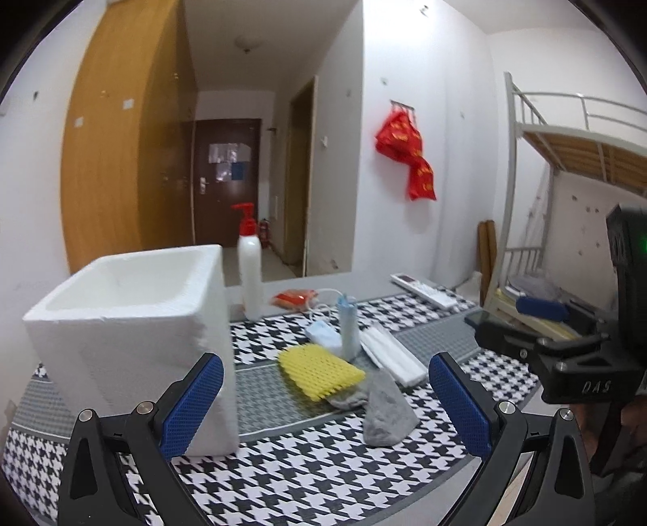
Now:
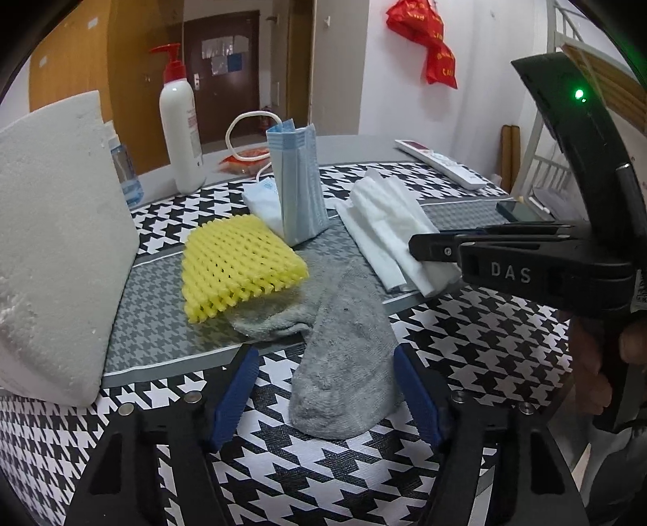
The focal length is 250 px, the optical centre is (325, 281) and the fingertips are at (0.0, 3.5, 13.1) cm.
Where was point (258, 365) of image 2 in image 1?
[343, 421]
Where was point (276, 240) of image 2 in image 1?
[340, 360]
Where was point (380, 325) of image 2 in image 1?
[399, 397]
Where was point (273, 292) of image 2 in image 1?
[350, 386]
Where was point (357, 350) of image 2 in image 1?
[390, 407]
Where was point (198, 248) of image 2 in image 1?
[296, 364]
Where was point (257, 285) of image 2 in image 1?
[345, 382]
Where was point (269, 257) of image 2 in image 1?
[344, 370]
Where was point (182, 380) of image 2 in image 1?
[301, 432]
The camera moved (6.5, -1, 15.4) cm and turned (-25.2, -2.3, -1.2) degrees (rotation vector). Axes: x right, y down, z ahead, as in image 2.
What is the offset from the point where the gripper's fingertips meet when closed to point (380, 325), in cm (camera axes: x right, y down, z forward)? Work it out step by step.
Same point in image 1: (399, 397)
Lens distortion: too large to triangulate
Depth ≈ 13.5 cm
Right of the camera = (x - centre x) * depth / focal length = (380 - 325) * 13.5 / 250 = 3.0 cm
Down from the camera = (y - centre y) * depth / focal length = (325 - 281) * 13.5 / 250 = 2.4 cm
Offset = (right, down, depth) - fingertips = (3.0, 2.4, 13.5) - (0.0, 3.5, 13.1) = (3.0, -1.1, 0.4) cm
Between the fingers? maybe
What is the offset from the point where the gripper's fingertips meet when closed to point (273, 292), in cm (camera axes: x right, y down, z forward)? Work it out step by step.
Same point in image 1: (350, 386)
Lens distortion: small
With the camera's turn undone = (350, 386) rotated by (25.2, 2.3, 1.2) degrees = (357, 271)
Disparity in x = 357 - 273 = 84 px
Pixels from centre = 357 - 325 = 32 px
Depth = (focal length * move right - pixels from centre * move ahead) / disparity = (250 * 6.5 - 32 * 15.4) / 84 = (1625 - 492.8) / 84 = 1132.2 / 84 = 13.5 cm
Right of the camera = (x - centre x) * depth / focal length = (273 - 325) * 13.5 / 250 = -2.8 cm
Down from the camera = (y - centre y) * depth / focal length = (292 - 281) * 13.5 / 250 = 0.6 cm
Offset = (right, down, depth) - fingertips = (-2.8, 0.6, 13.5) - (0.0, 3.5, 13.1) = (-2.8, -2.9, 0.4) cm
Between the fingers? no
